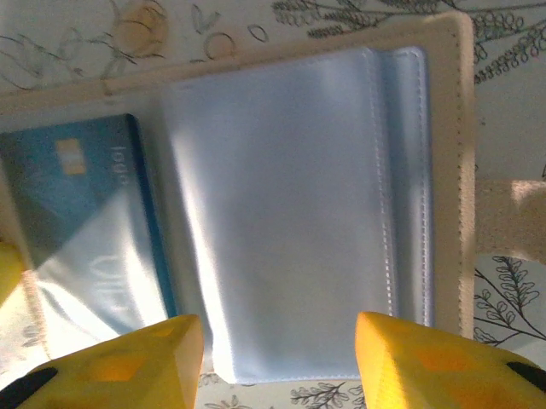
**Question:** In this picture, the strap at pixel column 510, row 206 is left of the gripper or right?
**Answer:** That's right.

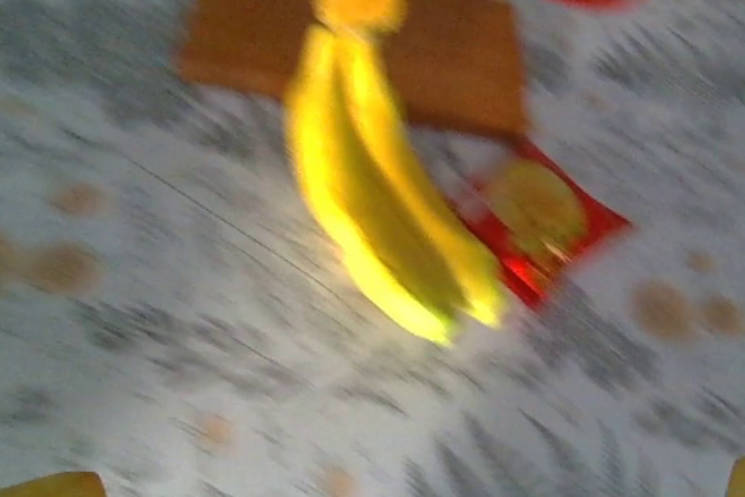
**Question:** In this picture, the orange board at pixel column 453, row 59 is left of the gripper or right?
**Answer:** That's right.

